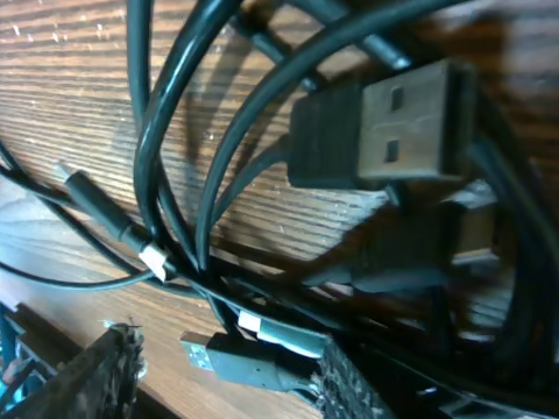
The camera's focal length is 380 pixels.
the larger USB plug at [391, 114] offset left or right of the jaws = Right: 2.3cm
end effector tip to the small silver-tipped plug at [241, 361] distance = 3.5cm
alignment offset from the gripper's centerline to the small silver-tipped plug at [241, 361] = Right: 0.2cm; down: 2.7cm
